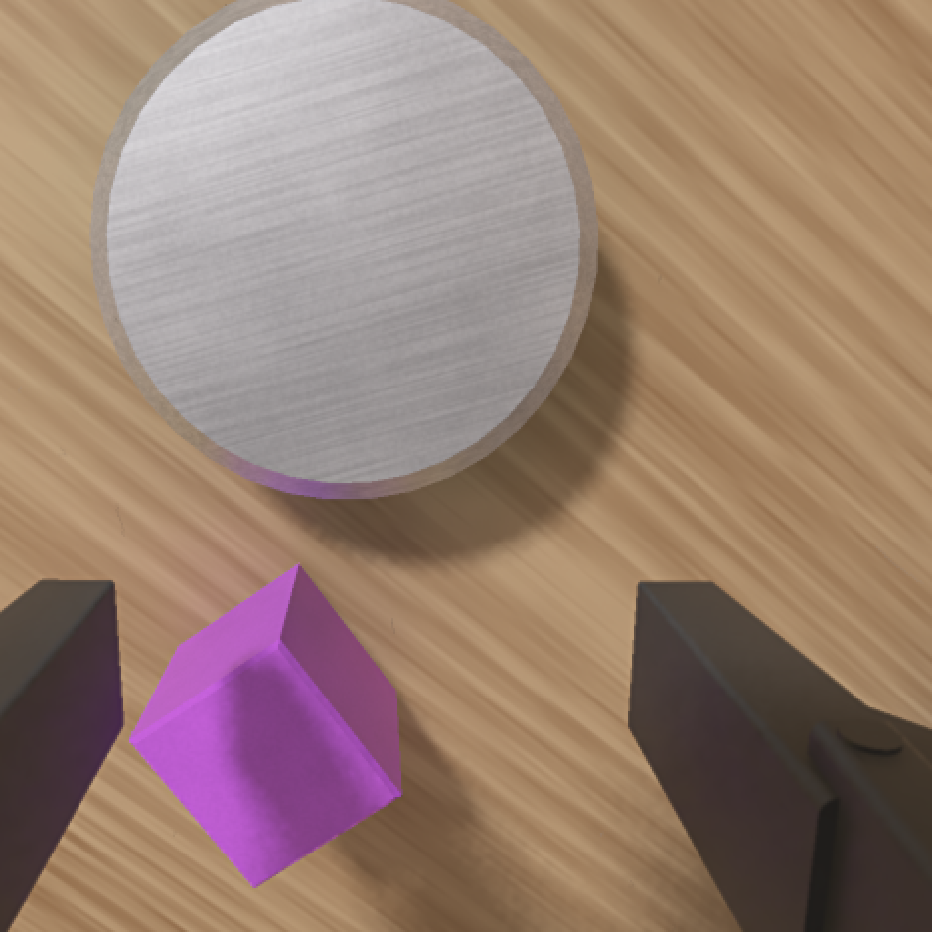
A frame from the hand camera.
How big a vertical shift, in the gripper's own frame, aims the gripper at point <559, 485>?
up: 0.4 centimeters
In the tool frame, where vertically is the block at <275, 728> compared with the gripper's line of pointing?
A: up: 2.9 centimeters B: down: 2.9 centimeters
B
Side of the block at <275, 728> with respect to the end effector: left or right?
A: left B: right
A
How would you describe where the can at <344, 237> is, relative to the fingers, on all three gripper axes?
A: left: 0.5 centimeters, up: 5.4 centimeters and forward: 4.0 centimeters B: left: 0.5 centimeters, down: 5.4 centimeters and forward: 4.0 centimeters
A
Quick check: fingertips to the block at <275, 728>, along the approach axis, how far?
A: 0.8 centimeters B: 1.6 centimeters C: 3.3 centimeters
C
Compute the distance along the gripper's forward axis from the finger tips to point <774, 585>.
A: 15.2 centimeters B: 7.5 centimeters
B
